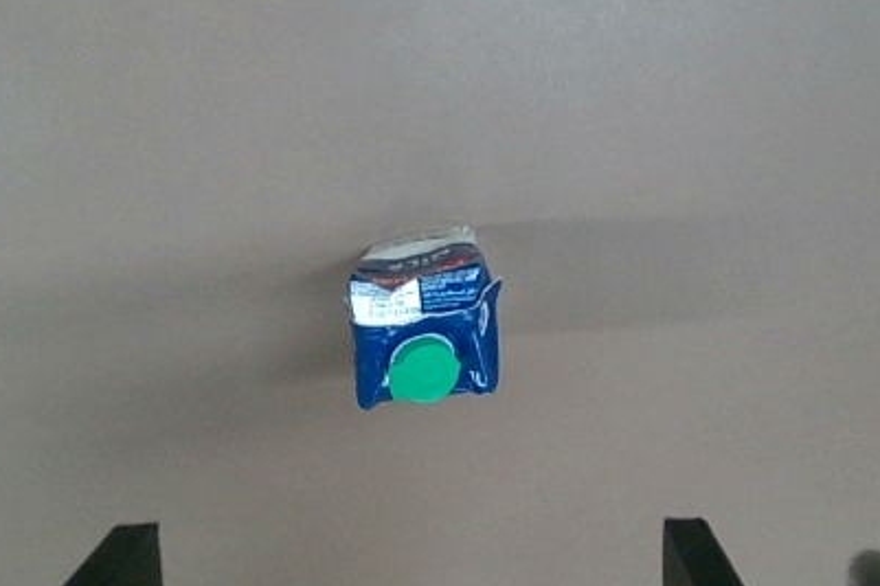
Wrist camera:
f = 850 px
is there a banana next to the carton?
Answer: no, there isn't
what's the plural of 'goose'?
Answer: the plural of 'goose' is 'geese'.
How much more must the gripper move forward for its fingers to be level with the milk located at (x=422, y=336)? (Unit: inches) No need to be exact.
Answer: 10 inches
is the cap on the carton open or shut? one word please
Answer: shut
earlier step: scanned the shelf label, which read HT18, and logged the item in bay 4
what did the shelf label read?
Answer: the shelf label read HT18.
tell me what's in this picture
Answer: a blue carton with a green cap stands on a plain greyish surface, seen from above, with dark gripper tips at the bottom edge.
